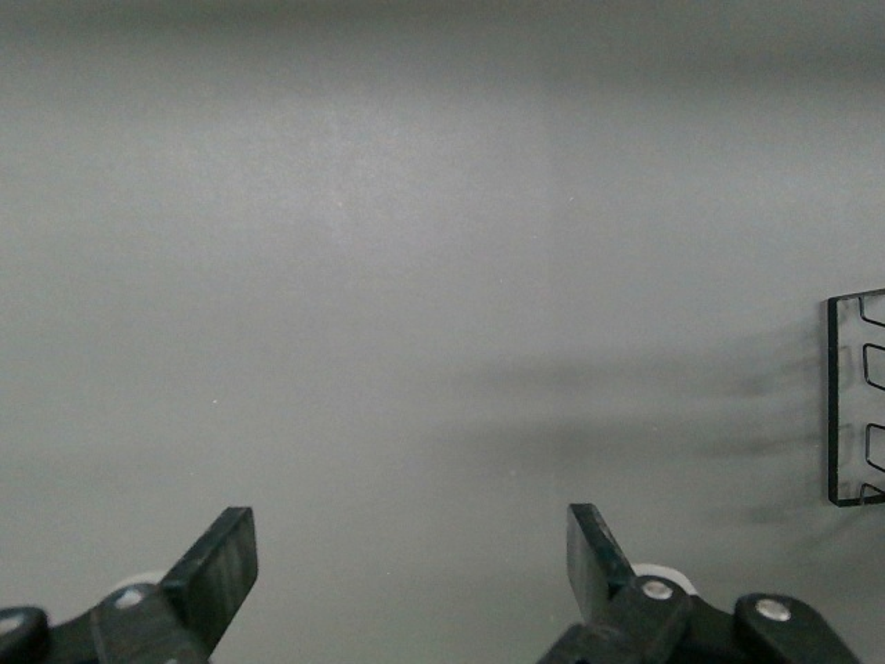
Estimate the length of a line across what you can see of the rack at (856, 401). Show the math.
True size: about 23.0 cm
Opposite edges: (853, 293), (853, 505)
Size in the image = 505 - 293 = 212 px
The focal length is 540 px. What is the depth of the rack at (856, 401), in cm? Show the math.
Depth = focal length * true size / size in the image = 540 * 23.0 / 212 = 58.6 cm
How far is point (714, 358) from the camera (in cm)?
55.3
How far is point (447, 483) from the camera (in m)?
0.581
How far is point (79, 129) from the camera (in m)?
0.523
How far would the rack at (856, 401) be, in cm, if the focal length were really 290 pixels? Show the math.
Depth = focal length * true size / size in the image = 290 * 23.0 / 212 = 31.5 cm
